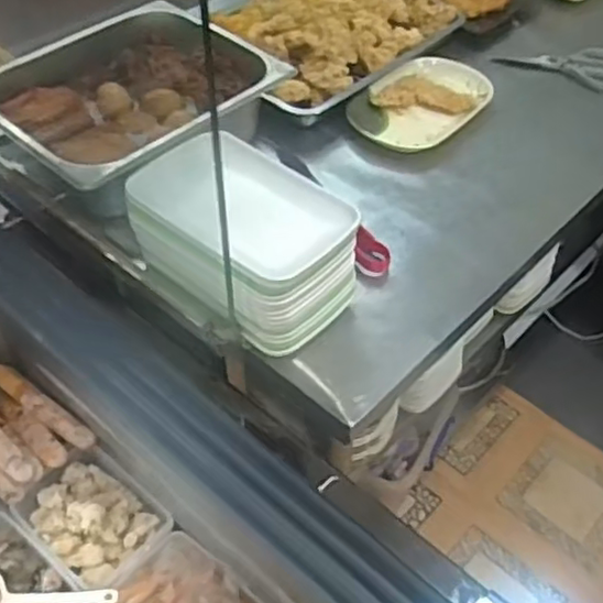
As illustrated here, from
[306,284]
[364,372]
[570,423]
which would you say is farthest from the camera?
[570,423]

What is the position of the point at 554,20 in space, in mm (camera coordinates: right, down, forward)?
(416, -461, 1193)

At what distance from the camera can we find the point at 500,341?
135.9 centimetres

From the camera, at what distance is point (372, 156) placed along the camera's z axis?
940 millimetres

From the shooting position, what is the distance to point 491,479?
4.726 ft

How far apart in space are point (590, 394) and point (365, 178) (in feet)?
3.531

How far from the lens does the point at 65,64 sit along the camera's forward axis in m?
0.927

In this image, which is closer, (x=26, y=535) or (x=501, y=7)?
(x=26, y=535)

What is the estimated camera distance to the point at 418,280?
0.809 metres

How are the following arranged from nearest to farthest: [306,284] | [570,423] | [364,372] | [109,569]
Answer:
1. [306,284]
2. [364,372]
3. [109,569]
4. [570,423]

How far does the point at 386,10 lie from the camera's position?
43.33 inches

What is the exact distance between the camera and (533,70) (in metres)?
1.074

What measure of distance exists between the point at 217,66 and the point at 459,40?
1.261 feet

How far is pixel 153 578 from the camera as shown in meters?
0.811

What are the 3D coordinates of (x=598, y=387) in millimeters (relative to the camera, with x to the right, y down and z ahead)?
(713, 208, 1695)

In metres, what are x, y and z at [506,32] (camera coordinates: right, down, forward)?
(0.324, -0.423, 1.145)

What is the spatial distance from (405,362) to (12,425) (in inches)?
20.87

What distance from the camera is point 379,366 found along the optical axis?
0.744 meters

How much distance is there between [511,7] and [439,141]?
1.207 feet

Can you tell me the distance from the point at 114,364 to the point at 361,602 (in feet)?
1.184

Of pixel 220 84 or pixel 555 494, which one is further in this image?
pixel 555 494

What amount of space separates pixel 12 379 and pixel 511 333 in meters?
0.929

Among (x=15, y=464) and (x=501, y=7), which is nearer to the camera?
(x=15, y=464)
